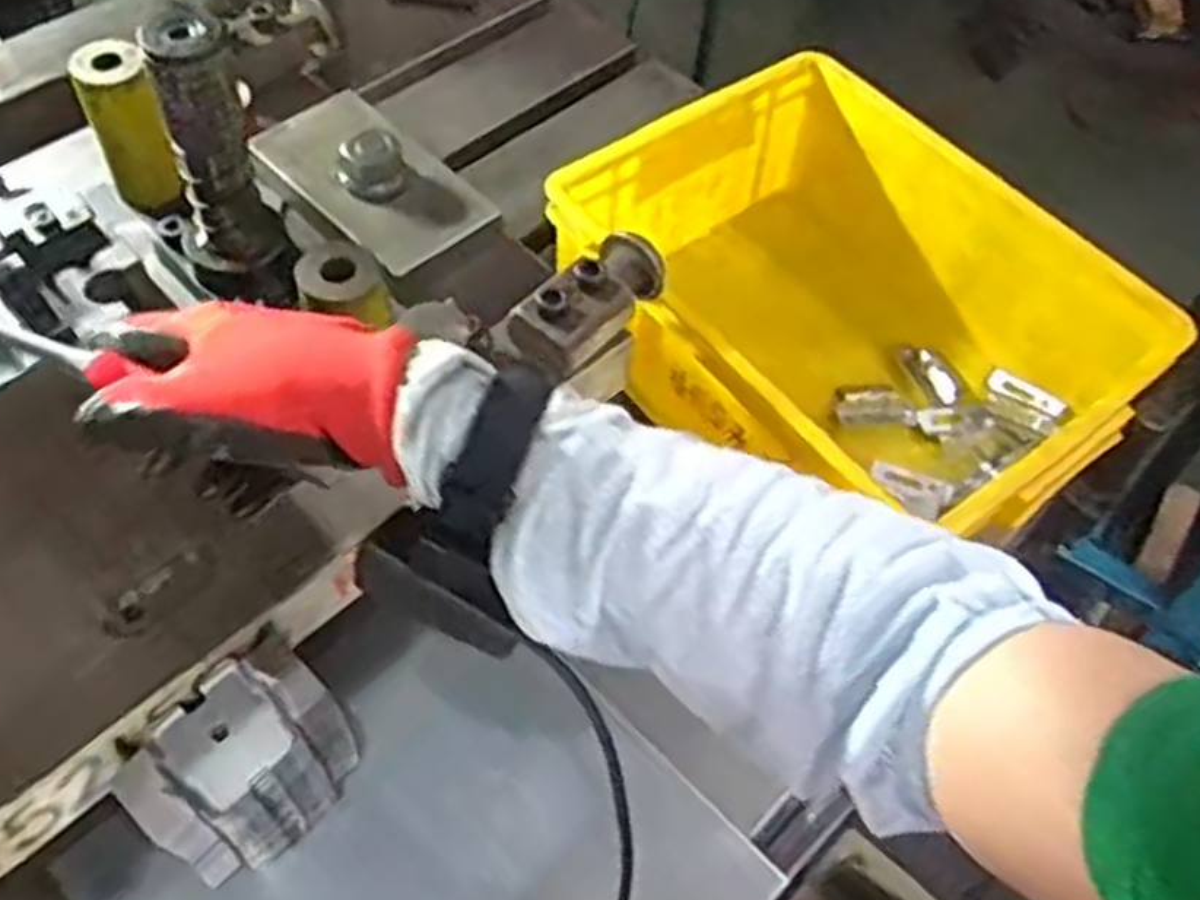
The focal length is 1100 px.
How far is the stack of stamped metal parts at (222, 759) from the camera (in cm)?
53.5
